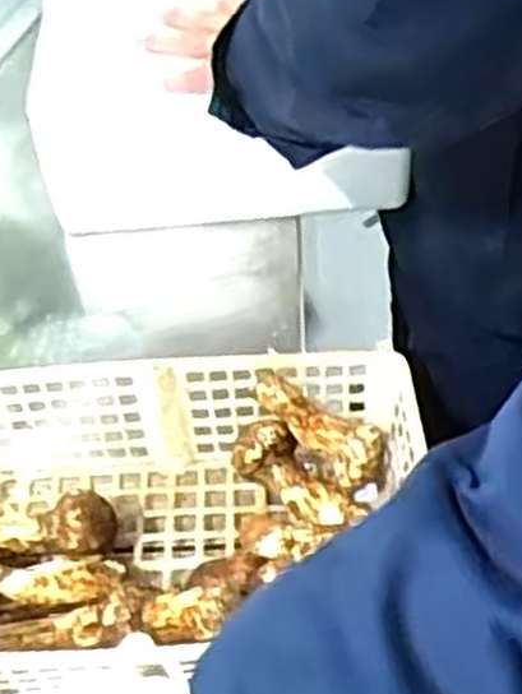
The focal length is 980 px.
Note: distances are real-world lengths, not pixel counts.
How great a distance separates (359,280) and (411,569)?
1.37m

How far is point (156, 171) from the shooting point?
78.3 cm

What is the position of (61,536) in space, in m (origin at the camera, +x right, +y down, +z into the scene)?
(-0.121, 0.115, 0.590)

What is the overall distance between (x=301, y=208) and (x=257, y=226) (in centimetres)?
4.2

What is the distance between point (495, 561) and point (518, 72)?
0.27 meters

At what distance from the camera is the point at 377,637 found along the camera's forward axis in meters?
0.31

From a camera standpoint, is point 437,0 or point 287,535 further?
point 287,535

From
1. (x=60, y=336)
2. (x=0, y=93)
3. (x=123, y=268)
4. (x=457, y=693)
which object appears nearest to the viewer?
(x=457, y=693)

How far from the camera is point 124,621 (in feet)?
1.76

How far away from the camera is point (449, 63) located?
48.8cm

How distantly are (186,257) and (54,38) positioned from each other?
0.21m

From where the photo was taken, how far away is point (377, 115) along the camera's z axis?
561mm

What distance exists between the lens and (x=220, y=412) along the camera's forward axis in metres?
0.64

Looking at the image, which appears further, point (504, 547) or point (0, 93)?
point (0, 93)

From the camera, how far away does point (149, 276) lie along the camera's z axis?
861mm

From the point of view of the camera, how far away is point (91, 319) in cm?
74.9

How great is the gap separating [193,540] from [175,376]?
0.10 meters

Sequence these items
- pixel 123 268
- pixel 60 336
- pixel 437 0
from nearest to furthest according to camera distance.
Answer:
pixel 437 0 < pixel 60 336 < pixel 123 268

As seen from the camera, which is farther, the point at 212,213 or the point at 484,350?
the point at 484,350

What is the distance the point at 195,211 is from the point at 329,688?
55.3cm

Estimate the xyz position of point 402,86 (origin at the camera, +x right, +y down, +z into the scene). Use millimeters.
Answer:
(74, -136, 519)

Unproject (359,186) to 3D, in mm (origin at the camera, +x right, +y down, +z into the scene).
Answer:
(79, -127, 787)

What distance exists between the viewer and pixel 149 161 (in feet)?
2.56
